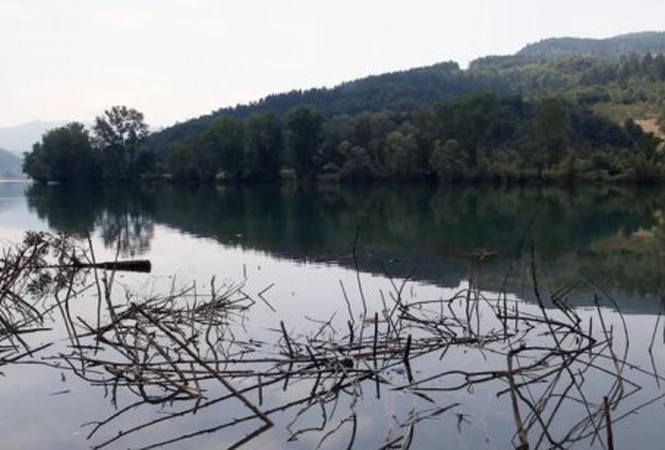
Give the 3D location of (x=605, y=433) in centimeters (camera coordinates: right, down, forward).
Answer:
(378, 287, 919)

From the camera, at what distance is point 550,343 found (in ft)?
44.0

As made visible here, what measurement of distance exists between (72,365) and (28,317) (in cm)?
437

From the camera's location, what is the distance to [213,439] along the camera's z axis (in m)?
9.05

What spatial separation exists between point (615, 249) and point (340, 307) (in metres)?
15.6

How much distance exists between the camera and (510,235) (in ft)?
108

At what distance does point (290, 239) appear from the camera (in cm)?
3169

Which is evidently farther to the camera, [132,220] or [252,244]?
[132,220]

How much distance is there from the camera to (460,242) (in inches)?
1173

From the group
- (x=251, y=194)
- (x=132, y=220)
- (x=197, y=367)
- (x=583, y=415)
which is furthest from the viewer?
(x=251, y=194)

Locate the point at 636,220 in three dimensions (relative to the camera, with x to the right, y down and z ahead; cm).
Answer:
(1822, -28, 3913)

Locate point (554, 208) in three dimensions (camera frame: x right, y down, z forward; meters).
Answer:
(16.56, -1.22, 48.84)

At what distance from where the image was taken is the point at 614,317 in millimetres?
15583

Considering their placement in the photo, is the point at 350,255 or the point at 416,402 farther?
the point at 350,255

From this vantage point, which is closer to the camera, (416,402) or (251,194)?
(416,402)

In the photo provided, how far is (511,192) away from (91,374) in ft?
204

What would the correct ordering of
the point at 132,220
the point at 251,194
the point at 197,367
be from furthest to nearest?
1. the point at 251,194
2. the point at 132,220
3. the point at 197,367

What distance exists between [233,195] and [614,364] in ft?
216

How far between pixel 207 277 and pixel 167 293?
2.96 m

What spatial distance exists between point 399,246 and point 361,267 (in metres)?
5.94

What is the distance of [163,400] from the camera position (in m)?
9.80

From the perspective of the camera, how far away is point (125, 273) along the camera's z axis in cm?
2320

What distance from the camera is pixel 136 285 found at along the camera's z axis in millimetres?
20450
